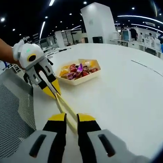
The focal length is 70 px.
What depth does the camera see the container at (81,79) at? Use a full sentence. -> The camera sees the container at (81,79) at a depth of 0.236 m.
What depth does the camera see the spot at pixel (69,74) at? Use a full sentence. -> The camera sees the spot at pixel (69,74) at a depth of 0.274 m.
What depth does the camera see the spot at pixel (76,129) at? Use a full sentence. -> The camera sees the spot at pixel (76,129) at a depth of 0.127 m.
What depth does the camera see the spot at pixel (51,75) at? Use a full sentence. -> The camera sees the spot at pixel (51,75) at a depth of 0.203 m.
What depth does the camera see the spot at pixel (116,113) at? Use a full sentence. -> The camera sees the spot at pixel (116,113) at a depth of 0.143 m.
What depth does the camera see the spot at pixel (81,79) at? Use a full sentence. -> The camera sees the spot at pixel (81,79) at a depth of 0.238 m.
